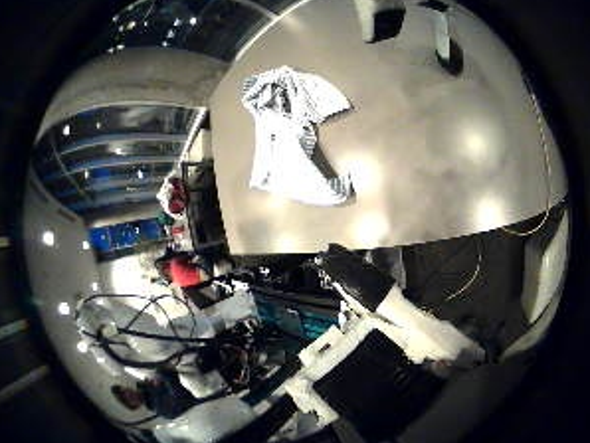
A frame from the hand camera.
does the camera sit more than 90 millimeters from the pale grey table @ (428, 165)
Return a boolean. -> True
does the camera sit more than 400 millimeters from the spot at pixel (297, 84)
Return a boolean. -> False
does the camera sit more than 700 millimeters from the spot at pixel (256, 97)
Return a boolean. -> False
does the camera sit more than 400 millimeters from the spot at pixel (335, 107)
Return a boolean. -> False
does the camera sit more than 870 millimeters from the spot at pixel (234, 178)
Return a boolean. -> False
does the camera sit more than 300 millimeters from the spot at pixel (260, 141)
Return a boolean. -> True
